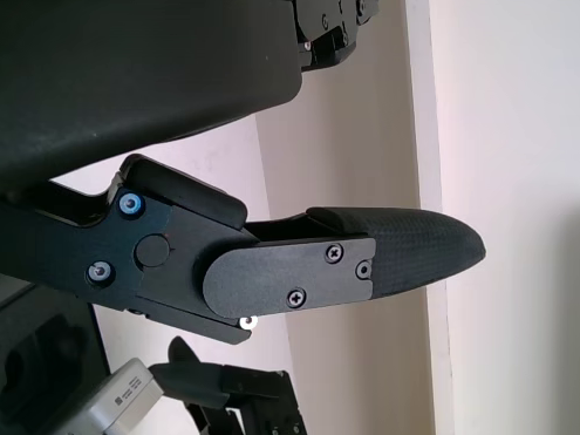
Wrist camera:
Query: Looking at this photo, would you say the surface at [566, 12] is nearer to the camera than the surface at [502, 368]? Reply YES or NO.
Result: YES.
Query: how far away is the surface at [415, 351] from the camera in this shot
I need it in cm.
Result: 61.1cm.
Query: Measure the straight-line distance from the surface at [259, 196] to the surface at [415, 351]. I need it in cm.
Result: 28.4cm.
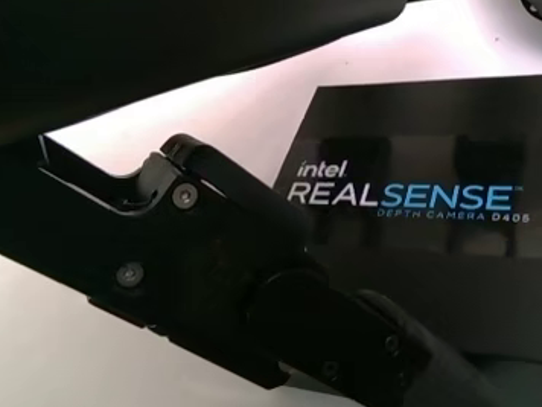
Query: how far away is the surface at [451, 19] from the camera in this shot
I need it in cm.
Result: 25.1cm.
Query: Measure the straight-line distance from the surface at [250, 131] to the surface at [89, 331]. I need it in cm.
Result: 9.6cm.
